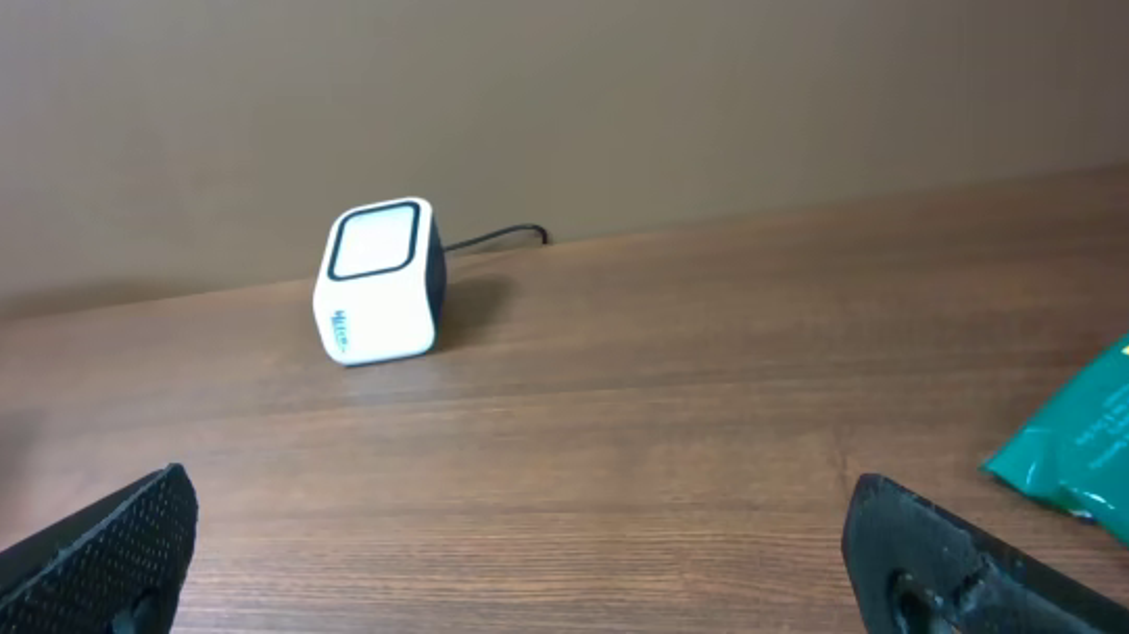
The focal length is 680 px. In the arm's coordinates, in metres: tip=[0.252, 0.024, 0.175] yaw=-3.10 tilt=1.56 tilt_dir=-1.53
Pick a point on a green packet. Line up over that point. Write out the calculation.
Green packet: at (1111, 445)
Where the gripper would land: below the image
Error right in the image ≈ 0.212 m
Error up in the image ≈ 0.146 m
Image right, in the arm's axes = (cos(yaw), sin(yaw)) = (cos(-3.10), sin(-3.10)) = (-0.999, -0.042)
Image up, in the arm's axes = (-sin(yaw), cos(yaw)) = (0.042, -0.999)
Move = error right * image right + error up * image up = 0.212 * (-0.999, -0.042) + 0.146 * (0.042, -0.999) = (-0.206, -0.155) m
Goal = tip + move = (0.252, 0.024) + (-0.206, -0.155) = (0.046, -0.131) m
Distance to move = sqrt((-0.206)^2 + (-0.155)^2) = 0.258 m
Already lined up (within 0.02 m)? 0.258 >= 0.02, so no
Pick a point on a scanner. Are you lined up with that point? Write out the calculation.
Scanner: at (380, 280)
Where the gripper would land: below the image
Error right in the image ≈ -0.138 m
Error up in the image ≈ 0.384 m
Image right, in the arm's axes = (cos(yaw), sin(yaw)) = (cos(-3.10), sin(-3.10)) = (-0.999, -0.042)
Image up, in the arm's axes = (-sin(yaw), cos(yaw)) = (0.042, -0.999)
Move = error right * image right + error up * image up = -0.138 * (-0.999, -0.042) + 0.384 * (0.042, -0.999) = (0.154, -0.378) m
Goal = tip + move = (0.252, 0.024) + (0.154, -0.378) = (0.406, -0.354) m
Distance to move = sqrt(0.154^2 + (-0.378)^2) = 0.408 m
Lined up (within 0.02 m)? 0.408 >= 0.02, so no
